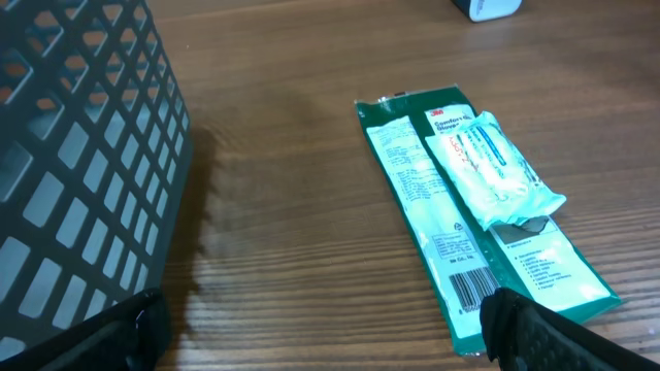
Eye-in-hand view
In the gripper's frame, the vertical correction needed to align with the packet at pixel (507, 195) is 6.4 centimeters down.
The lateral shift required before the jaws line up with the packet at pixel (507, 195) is 15.6 centimeters right.
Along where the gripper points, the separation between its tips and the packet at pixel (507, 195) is 19.0 centimeters.
